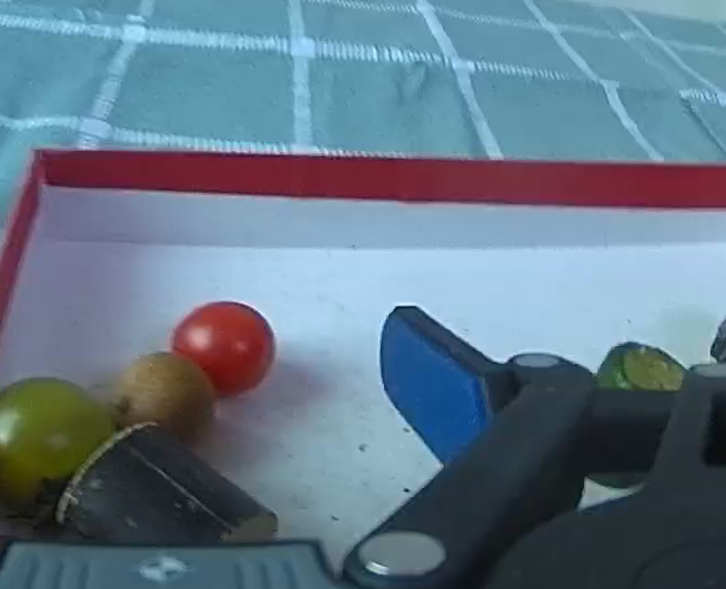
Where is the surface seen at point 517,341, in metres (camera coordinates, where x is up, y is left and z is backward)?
(-0.016, -0.050, -0.264)

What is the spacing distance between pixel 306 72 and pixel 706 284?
22.3 centimetres

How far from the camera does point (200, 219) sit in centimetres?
27.1

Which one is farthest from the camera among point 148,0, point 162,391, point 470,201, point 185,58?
point 148,0

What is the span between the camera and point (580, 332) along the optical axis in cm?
27.3

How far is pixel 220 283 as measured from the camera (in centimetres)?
26.1

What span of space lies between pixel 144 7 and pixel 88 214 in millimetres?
235

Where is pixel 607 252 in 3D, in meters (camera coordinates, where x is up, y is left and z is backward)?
(0.013, -0.095, -0.312)

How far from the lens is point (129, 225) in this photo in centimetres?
26.6

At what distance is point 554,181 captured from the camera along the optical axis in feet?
0.980

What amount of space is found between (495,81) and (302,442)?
281 millimetres

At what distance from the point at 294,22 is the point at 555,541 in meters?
0.434

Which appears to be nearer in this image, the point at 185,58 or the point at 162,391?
the point at 162,391

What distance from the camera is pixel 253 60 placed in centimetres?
40.8

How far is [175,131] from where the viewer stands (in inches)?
13.42

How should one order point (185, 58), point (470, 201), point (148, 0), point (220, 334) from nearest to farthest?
point (220, 334) < point (470, 201) < point (185, 58) < point (148, 0)

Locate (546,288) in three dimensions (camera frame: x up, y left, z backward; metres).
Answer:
(0.000, -0.065, -0.290)

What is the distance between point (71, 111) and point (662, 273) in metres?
0.256

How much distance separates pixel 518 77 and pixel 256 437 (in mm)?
301

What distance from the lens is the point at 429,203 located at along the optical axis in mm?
289

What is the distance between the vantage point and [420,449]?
8.76 inches

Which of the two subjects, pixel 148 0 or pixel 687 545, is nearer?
pixel 687 545
